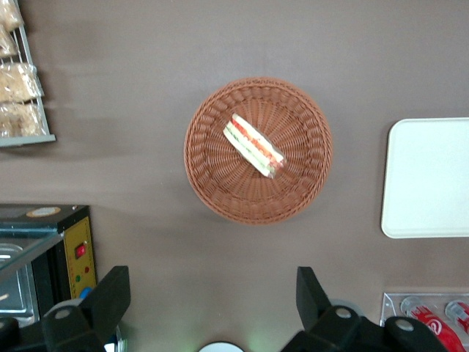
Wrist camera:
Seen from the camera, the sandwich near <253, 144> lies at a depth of 525 millimeters.
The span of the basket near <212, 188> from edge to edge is 292 millimeters.
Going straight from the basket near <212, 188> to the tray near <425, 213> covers 482 millimeters.
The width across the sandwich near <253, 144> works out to 54 millimeters.
